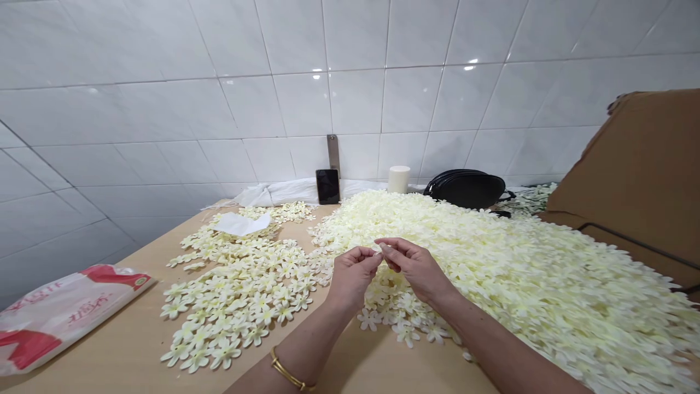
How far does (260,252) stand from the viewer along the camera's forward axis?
1.223 ft

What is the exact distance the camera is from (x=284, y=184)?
0.615 m

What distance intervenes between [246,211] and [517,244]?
0.664 metres

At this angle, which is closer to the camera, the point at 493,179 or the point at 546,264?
the point at 546,264

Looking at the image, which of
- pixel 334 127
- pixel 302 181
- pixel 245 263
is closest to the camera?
pixel 245 263

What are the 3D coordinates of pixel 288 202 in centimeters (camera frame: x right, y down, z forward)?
(-19.6, 2.2, 60.7)

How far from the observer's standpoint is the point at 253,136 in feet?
1.833

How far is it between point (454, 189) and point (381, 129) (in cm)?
32.7

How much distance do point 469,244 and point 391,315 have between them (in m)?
0.197

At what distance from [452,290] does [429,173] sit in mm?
521

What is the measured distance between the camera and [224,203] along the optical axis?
0.626 meters

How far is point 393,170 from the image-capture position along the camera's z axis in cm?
52.7

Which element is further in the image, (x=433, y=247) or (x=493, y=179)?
(x=493, y=179)

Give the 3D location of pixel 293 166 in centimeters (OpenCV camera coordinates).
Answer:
(-18.1, -14.8, 61.3)

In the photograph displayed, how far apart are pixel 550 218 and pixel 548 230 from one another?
81 millimetres

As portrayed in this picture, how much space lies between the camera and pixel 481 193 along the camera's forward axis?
0.512 m

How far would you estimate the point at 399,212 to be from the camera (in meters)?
0.399

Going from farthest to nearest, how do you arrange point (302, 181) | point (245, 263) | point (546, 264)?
point (302, 181) > point (245, 263) > point (546, 264)

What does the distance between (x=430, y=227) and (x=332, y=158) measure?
0.416 metres

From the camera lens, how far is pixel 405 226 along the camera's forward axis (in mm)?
347

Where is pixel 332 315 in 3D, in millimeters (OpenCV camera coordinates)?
(-13, 177, 195)

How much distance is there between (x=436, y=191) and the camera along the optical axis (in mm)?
494

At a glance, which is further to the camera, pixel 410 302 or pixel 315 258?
pixel 315 258
